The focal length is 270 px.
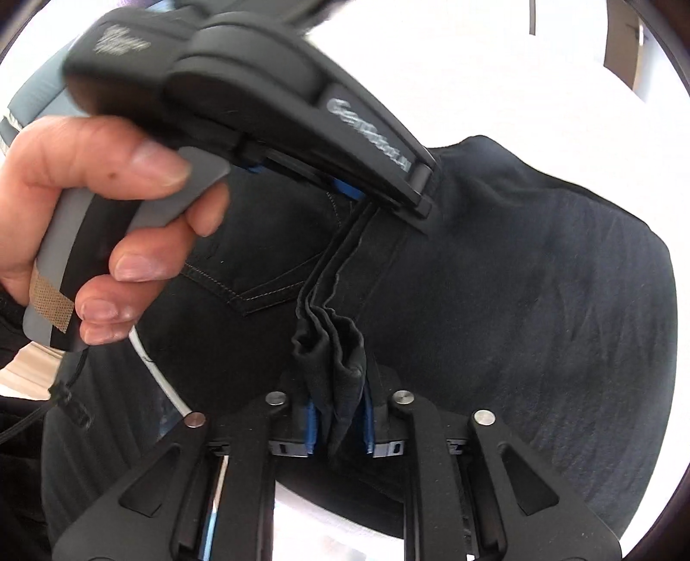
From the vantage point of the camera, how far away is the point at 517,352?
10.4 centimetres

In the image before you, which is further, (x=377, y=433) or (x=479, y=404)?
(x=479, y=404)

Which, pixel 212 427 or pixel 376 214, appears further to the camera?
pixel 376 214

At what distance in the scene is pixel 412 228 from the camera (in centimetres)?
13.2

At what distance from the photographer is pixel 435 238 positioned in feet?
0.430

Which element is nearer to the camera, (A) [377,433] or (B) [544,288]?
(A) [377,433]

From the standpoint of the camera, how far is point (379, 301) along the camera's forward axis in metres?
0.127

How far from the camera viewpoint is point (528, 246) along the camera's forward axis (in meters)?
0.120

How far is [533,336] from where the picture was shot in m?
0.105

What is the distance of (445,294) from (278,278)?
9.3cm

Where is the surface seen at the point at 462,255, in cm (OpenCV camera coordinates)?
(6.2, -1.5, 12.6)

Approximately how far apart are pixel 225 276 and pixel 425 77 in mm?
338

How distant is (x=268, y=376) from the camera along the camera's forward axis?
0.134 meters

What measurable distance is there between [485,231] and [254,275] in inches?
5.43

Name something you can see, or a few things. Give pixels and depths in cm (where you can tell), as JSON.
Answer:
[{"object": "door", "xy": [621, 52]}, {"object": "pants", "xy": [539, 302], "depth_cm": 11.0}]

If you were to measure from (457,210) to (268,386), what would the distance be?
14.2cm

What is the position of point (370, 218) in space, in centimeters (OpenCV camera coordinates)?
(1.5, -3.5, 13.5)

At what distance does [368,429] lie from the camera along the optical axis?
0.237 feet
